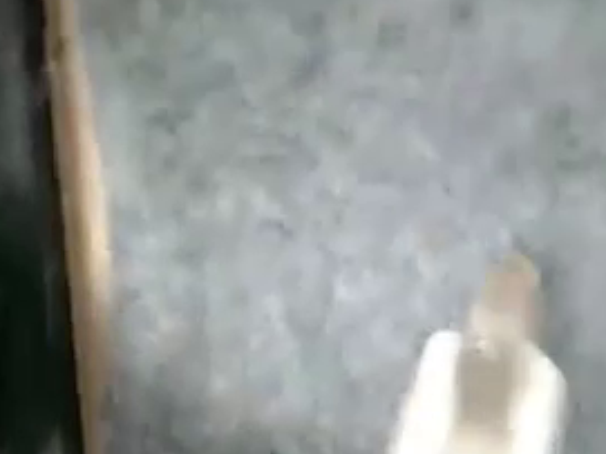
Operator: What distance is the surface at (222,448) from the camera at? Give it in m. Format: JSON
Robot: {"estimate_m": 0.124}
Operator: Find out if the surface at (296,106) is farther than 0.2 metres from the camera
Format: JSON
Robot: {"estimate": false}
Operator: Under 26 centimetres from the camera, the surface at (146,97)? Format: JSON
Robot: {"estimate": true}
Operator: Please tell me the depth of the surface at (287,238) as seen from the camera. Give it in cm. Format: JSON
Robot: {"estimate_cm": 11.1}
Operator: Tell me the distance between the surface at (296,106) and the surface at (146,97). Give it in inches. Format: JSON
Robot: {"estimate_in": 0.6}
